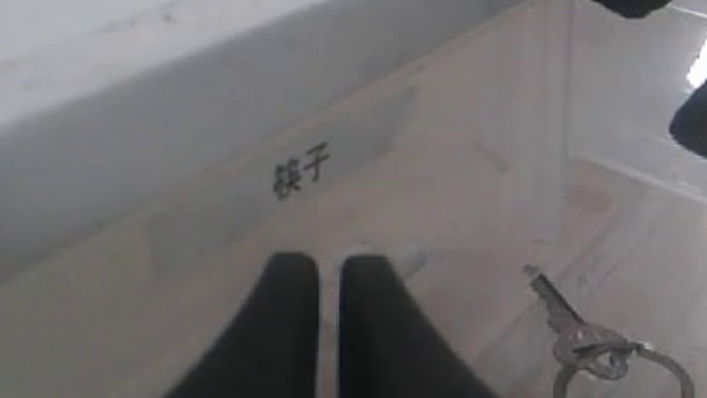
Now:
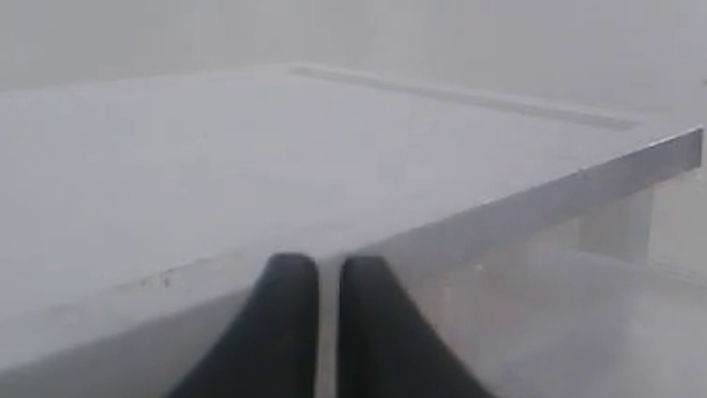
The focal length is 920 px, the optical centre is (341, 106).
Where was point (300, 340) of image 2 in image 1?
on the gripper
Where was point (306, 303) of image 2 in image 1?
on the gripper
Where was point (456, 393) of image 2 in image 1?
on the gripper
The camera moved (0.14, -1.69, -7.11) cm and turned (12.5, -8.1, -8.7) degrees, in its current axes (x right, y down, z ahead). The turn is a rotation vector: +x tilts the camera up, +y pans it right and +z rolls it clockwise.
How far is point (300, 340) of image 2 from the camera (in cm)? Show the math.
In image 1: it moves with the camera, so can't triangulate
Estimated depth ~ 9.1 cm
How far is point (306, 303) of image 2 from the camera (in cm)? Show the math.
In image 1: it moves with the camera, so can't triangulate
Estimated depth ~ 9.9 cm
